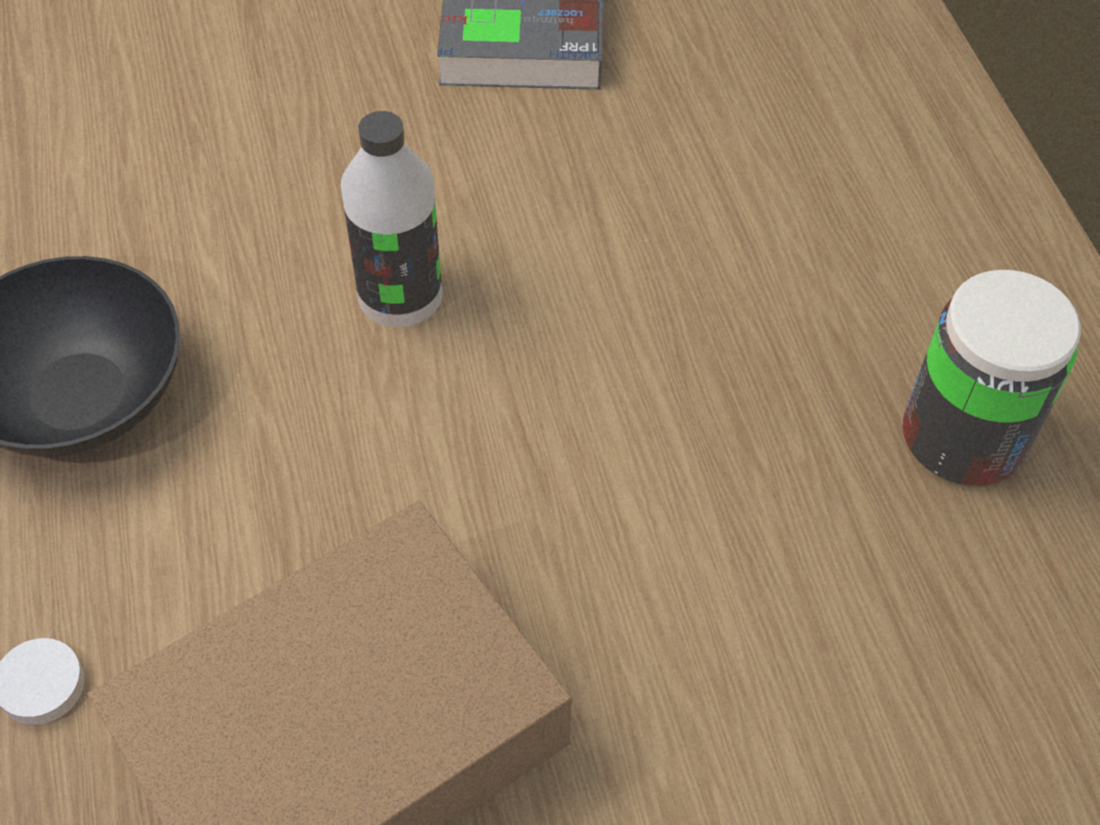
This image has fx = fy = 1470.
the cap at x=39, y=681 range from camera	92.1 cm
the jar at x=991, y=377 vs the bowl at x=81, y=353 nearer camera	the jar
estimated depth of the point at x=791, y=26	129.8 cm
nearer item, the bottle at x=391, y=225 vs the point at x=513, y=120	the bottle at x=391, y=225
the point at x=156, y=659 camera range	86.7 cm
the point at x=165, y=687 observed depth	85.7 cm
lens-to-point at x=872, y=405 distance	106.5 cm
